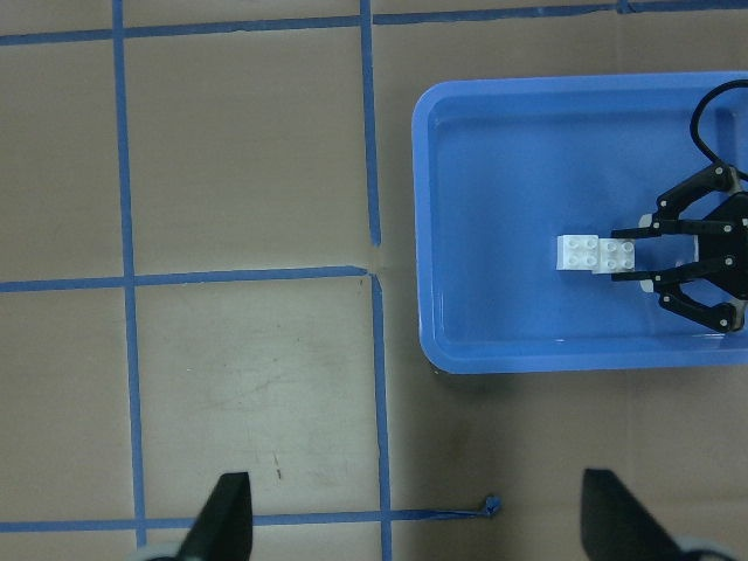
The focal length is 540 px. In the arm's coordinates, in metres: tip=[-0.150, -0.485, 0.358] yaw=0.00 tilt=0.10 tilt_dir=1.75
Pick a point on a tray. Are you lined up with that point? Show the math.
Tray: pixel (526, 163)
Going straight down, the gripper lands at: (397, 337)
Error right in the picture: about 0.125 m
Error up in the picture: about 0.167 m
Picture right, in the arm's axes = (cos(yaw), sin(yaw)) = (cos(0.00), sin(0.00)) = (1.000, 0.000)
Picture up, in the arm's axes = (-sin(yaw), cos(yaw)) = (0.000, 1.000)
Move = error right * picture right + error up * picture up = 0.125 * (1.000, 0.000) + 0.167 * (0.000, 1.000) = (0.125, 0.167) m
Target = tip + move = (-0.150, -0.485) + (0.125, 0.167) = (-0.025, -0.318) m
Distance to move = sqrt(0.125^2 + 0.167^2) = 0.209 m
Lined up (within 0.02 m)? 0.209 >= 0.02, so no
